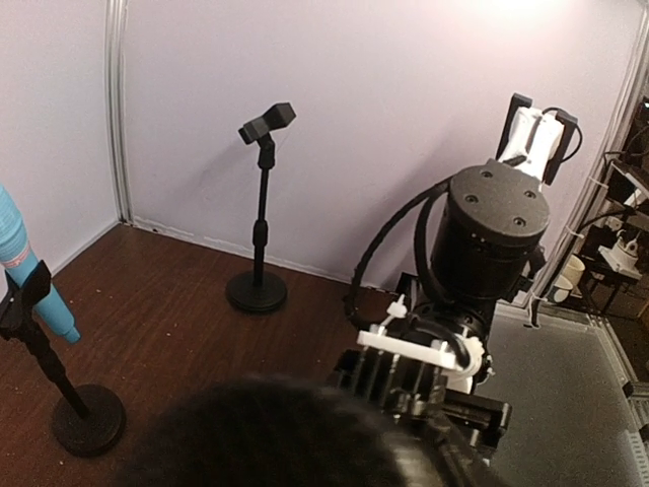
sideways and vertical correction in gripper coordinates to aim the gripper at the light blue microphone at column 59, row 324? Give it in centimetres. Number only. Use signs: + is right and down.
(-30.6, 10.3)
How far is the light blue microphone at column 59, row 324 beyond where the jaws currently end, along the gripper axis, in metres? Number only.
0.165
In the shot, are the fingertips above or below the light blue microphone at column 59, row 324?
below
